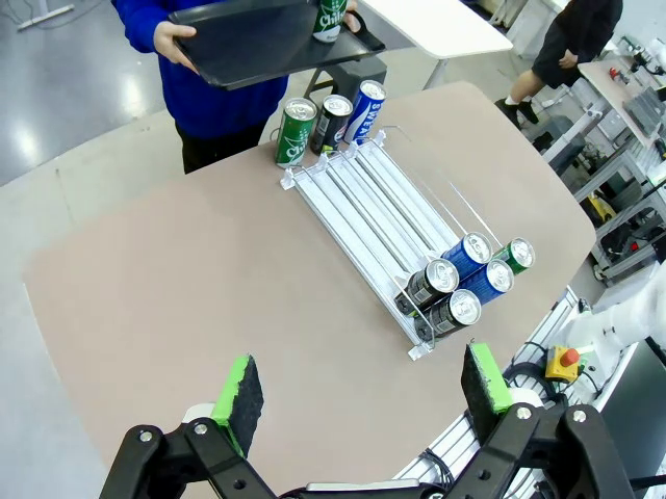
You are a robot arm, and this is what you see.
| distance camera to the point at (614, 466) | 65 millimetres |
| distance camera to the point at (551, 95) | 2773 millimetres |
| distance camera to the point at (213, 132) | 848 millimetres |
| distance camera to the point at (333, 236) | 636 millimetres |
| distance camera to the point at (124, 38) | 1901 millimetres |
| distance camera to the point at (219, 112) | 793 millimetres |
